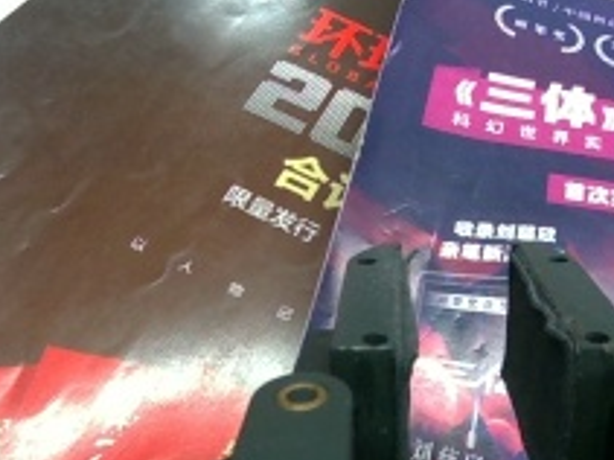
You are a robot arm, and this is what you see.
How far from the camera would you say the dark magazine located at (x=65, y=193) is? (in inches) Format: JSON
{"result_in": 6.3}
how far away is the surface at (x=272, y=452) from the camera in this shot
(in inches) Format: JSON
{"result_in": 2.4}
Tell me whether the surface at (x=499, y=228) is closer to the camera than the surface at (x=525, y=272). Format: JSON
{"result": false}
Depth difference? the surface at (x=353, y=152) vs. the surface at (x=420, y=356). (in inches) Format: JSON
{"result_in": 1.6}
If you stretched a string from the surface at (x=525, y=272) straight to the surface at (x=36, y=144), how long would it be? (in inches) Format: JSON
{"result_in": 4.9}
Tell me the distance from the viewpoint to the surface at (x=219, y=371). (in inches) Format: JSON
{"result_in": 5.5}
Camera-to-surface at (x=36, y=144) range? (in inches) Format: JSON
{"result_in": 6.6}
